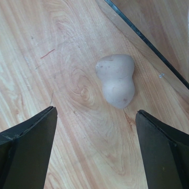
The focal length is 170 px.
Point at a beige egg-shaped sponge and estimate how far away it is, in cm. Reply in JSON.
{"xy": [116, 80], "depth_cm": 17.4}
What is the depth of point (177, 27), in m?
0.17
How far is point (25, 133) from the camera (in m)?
0.09
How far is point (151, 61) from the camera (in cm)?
17.5
